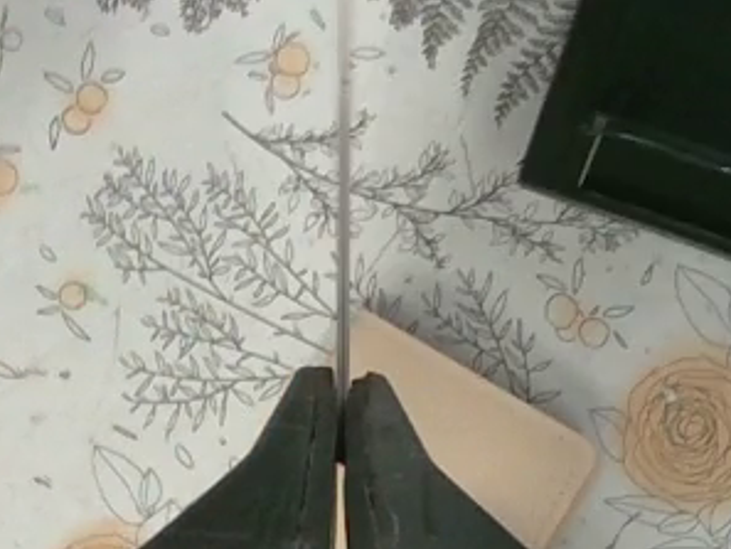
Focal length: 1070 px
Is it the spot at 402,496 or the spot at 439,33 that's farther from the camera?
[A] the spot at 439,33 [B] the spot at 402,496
[A]
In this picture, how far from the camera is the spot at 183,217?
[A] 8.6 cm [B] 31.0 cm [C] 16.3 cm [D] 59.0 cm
[B]
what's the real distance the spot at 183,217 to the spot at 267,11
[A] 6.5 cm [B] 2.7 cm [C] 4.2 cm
[A]
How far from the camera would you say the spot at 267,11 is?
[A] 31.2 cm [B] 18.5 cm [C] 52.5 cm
[A]
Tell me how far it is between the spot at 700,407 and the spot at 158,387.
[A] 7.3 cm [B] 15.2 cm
[B]
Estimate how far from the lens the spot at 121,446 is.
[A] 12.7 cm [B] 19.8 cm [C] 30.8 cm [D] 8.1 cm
[C]
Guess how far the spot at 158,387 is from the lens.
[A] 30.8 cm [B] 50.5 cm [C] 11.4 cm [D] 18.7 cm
[A]
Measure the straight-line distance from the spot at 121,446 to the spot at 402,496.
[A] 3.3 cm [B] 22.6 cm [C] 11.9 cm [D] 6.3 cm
[B]
